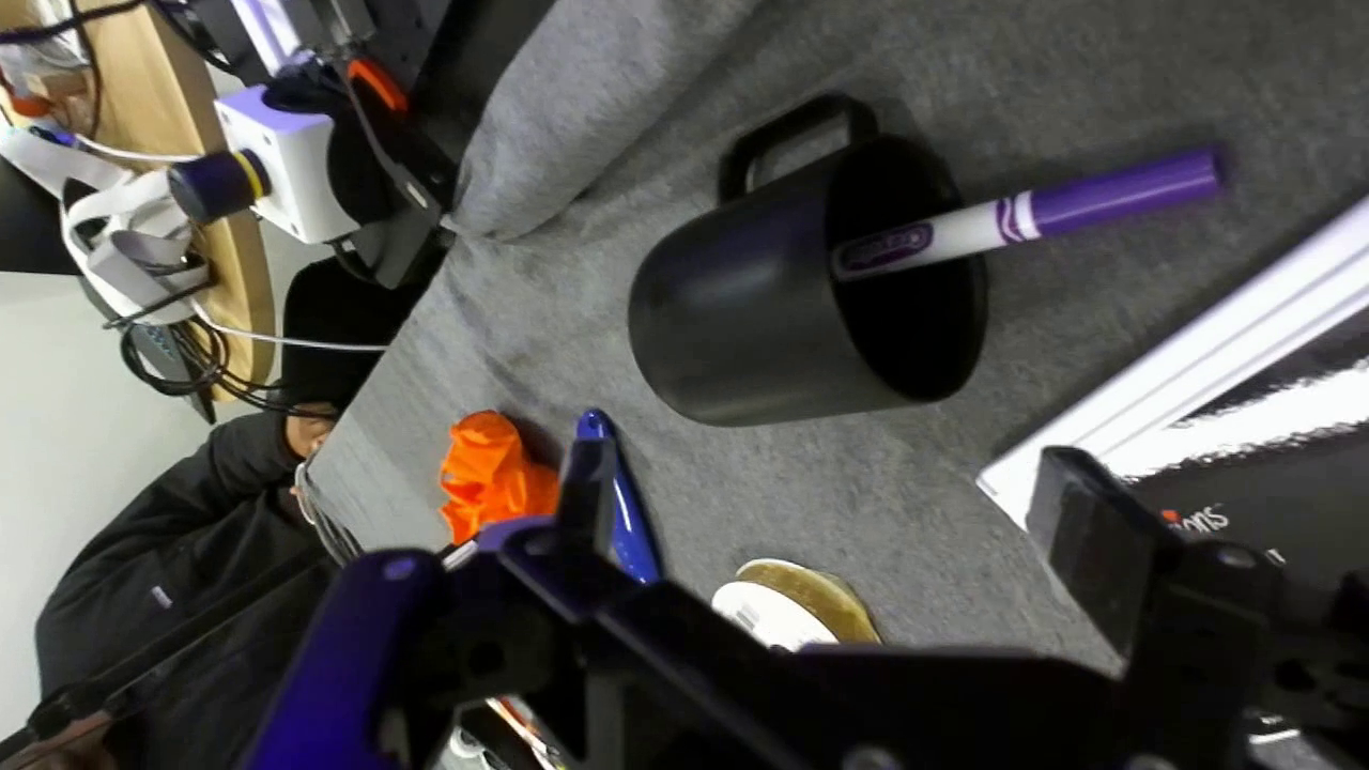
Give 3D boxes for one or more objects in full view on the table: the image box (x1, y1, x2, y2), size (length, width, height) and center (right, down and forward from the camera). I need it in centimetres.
- black mug: [629, 94, 986, 426]; [9.6, 9.3, 8.4]; [3.8, -4.0, 27.2] cm

